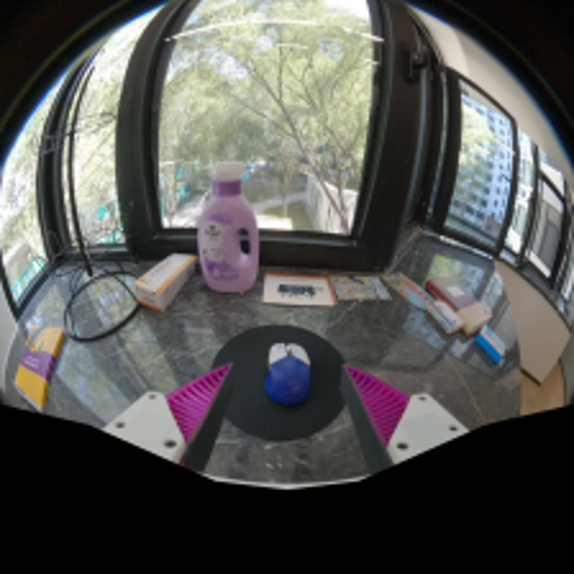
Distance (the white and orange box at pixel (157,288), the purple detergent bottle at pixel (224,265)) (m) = 0.15
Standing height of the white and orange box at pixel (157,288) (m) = 0.05
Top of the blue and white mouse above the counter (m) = 0.05
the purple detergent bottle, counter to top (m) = 0.26
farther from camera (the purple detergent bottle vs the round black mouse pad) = purple detergent bottle
